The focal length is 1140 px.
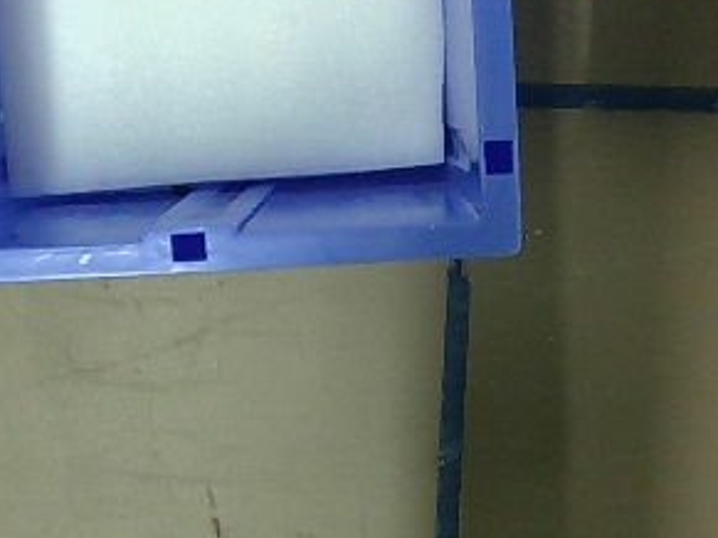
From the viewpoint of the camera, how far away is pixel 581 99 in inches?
18.62

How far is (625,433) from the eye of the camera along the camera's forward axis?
1.632ft

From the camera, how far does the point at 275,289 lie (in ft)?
1.608

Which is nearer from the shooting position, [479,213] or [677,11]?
[479,213]

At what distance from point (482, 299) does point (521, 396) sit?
0.046 m

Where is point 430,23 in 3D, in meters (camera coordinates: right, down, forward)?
(0.027, -0.093, 0.434)

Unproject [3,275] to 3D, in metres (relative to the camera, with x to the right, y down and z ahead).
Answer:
(-0.109, 0.002, 0.348)

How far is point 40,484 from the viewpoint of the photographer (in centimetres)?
50.9

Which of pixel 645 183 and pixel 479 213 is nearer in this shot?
pixel 479 213

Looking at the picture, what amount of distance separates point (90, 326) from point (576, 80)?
23.2 centimetres

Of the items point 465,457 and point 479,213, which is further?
point 465,457

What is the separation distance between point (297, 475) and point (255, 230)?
17.9 centimetres

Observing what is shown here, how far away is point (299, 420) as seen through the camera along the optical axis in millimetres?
500

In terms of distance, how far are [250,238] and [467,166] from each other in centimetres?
8.2

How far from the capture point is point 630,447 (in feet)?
1.635

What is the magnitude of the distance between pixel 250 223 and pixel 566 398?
19.1cm

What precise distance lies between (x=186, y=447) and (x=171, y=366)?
0.123 feet

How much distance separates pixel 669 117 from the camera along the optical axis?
47.3 cm

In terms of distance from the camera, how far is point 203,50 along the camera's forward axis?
17.20 inches

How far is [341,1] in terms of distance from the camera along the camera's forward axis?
17.05 inches

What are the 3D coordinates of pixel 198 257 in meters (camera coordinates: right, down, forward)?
(-0.049, -0.003, 0.346)
